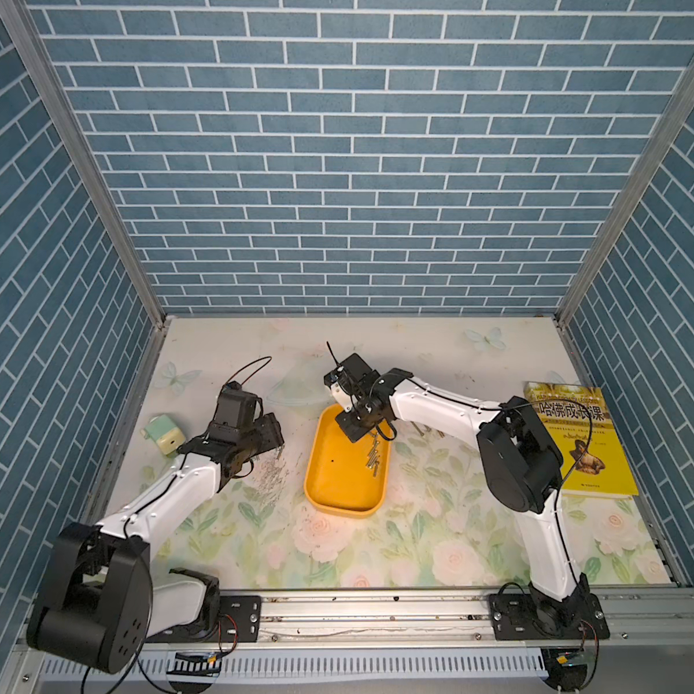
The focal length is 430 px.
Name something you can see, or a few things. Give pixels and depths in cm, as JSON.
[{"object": "aluminium mounting rail", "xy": [637, 616], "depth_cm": 77.0}, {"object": "white slotted cable duct", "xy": [516, 661], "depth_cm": 71.6}]
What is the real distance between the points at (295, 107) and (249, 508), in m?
0.81
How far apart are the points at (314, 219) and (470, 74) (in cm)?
43.4
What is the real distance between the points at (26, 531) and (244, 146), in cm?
84.0
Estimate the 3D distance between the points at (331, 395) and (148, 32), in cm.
73.7
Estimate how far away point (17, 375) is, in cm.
73.0
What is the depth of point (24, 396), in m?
0.74
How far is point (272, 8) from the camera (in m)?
0.71
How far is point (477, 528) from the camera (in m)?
0.86
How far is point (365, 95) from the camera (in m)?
0.82
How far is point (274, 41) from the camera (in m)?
0.75
